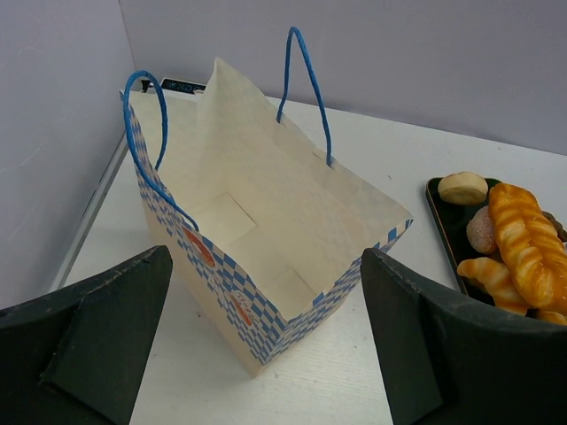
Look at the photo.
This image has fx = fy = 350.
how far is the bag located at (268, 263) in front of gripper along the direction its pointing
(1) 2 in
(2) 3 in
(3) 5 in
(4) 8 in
4
